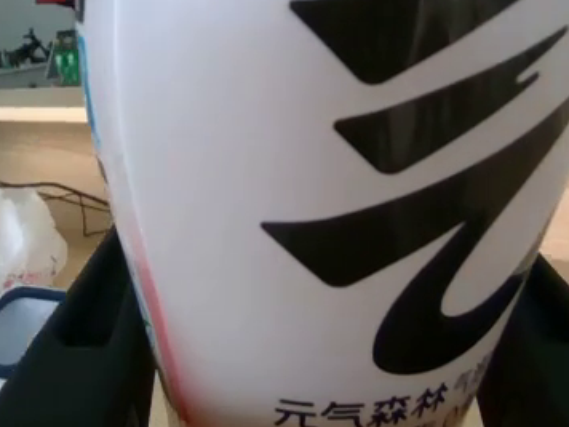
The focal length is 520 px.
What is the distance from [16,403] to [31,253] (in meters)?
0.55

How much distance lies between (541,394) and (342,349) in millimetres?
31

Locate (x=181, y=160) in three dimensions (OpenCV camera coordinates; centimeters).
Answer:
(-1.1, -0.6, 5.6)

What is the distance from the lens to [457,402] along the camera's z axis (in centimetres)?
8.3

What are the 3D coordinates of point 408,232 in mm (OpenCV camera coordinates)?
(14, 2, 61)

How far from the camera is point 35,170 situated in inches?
34.11

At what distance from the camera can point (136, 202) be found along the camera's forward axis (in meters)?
0.06

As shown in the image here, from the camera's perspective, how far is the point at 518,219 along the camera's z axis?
66mm

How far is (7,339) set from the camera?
0.39 metres

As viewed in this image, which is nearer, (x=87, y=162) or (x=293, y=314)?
(x=293, y=314)

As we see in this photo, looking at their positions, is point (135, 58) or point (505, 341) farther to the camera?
point (505, 341)

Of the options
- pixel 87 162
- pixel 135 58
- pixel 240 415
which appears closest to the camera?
pixel 135 58

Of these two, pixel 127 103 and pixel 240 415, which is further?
pixel 240 415

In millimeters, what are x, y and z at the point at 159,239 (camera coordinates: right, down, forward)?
(-15, 3, 63)

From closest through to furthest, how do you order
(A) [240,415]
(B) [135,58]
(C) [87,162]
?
(B) [135,58], (A) [240,415], (C) [87,162]

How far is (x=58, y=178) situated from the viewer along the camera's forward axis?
0.84 m

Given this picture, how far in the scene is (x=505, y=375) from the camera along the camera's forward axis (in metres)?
0.09

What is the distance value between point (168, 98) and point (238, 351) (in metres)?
0.04

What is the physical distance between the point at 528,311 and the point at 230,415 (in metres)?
0.05

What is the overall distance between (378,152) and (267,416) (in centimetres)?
4.3

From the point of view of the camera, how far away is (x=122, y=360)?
76 mm

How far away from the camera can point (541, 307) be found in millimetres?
91

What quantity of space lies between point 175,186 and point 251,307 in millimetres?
18
